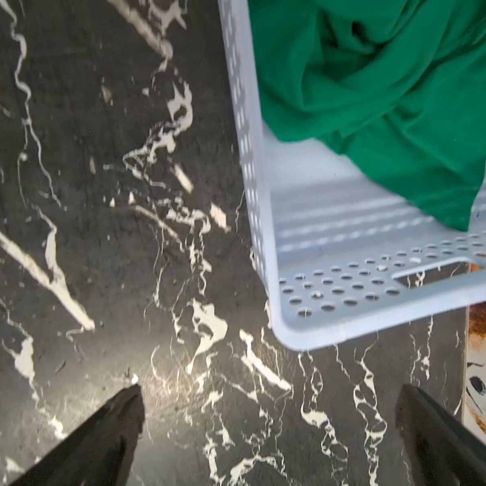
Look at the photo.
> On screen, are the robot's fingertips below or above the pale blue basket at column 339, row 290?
Below.
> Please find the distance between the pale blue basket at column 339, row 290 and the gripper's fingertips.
10.3 centimeters.
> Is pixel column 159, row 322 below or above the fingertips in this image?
Above.
